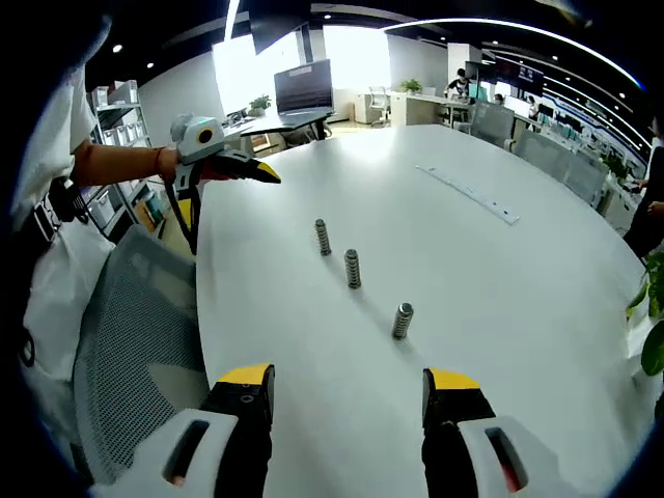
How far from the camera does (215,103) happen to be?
258.6 centimetres

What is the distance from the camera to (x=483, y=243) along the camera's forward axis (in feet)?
1.040

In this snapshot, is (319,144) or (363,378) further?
(319,144)

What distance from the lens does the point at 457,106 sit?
2533 mm

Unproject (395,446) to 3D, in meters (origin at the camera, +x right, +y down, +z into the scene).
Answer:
(0.050, 0.172, 0.150)

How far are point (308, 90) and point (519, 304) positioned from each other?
1020mm

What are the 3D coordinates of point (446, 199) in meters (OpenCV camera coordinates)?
(0.217, -0.136, 0.410)

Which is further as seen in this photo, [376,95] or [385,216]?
[376,95]

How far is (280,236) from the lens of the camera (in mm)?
373

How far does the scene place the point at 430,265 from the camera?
0.298 metres

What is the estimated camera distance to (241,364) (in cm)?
22.1

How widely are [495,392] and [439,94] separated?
5.726 meters

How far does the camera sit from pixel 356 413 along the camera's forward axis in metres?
0.179

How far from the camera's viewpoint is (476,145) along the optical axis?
0.695 meters

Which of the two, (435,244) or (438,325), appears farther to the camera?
(435,244)

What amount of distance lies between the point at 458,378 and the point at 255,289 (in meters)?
0.279

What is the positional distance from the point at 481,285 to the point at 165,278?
49.6 centimetres

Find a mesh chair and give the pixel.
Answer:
(135, 333)
